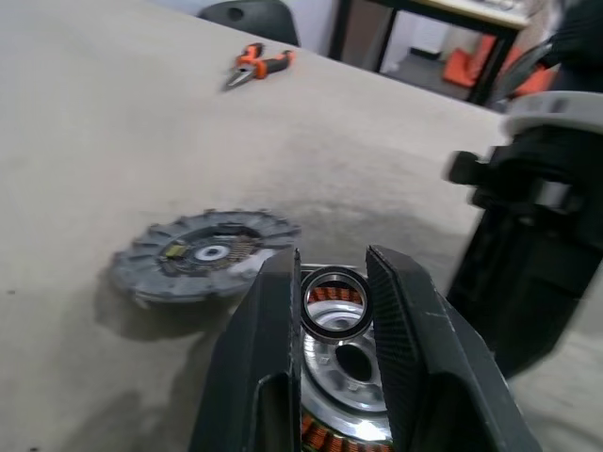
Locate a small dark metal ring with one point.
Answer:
[332, 303]

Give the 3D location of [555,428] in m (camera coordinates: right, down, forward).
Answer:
(0.116, 0.091, 0.166)

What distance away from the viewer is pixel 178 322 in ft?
0.563

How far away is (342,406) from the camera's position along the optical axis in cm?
13.7

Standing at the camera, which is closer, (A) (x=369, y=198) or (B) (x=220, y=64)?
(A) (x=369, y=198)

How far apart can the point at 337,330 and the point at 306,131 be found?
27.5cm

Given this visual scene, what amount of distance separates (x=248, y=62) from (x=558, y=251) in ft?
1.277

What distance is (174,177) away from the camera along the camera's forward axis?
25.4 centimetres

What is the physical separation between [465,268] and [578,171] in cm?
5.5

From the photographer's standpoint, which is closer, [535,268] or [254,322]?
[254,322]

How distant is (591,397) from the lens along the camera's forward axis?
0.599ft

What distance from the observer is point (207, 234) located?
0.198 meters

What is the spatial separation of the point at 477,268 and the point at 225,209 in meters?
0.153

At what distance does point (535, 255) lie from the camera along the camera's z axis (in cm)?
12.9

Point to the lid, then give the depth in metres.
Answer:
[203, 255], 0.182 metres

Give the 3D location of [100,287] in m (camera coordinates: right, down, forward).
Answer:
(-0.098, 0.028, 0.177)

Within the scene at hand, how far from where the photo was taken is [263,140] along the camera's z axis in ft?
1.046

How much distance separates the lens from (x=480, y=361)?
2.47 inches

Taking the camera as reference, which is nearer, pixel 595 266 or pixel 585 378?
pixel 595 266
